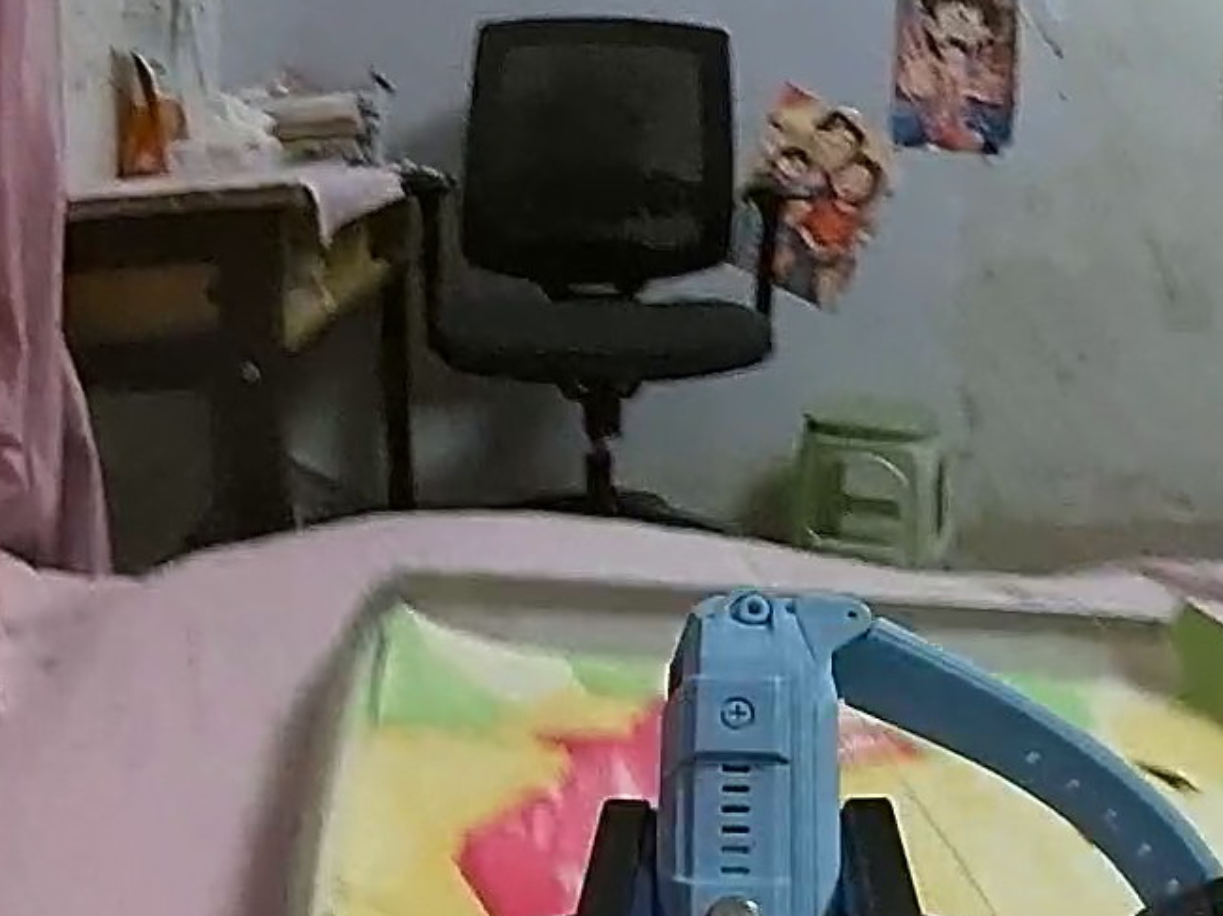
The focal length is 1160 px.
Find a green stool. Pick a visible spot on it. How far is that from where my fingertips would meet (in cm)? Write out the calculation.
Where the fingertips would meet: pixel (742, 842), depth ~ 13.1 cm
Green stool: pixel (872, 463), depth ~ 203.7 cm
Ahead = object depth - fingertip depth = 203.7 - 13.1 = 190.6 cm
Right of the fingertips ~ 22.4 cm
Down from the fingertips ~ -17.1 cm
Straight-line distance = sqrt(ahead**2 + right**2 + down**2) = sqrt(190.6**2 + 22.4**2 + (-17.1)**2) = 192.7 cm
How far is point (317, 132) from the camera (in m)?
1.583
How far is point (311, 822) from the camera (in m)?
0.285
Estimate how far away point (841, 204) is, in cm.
215.7
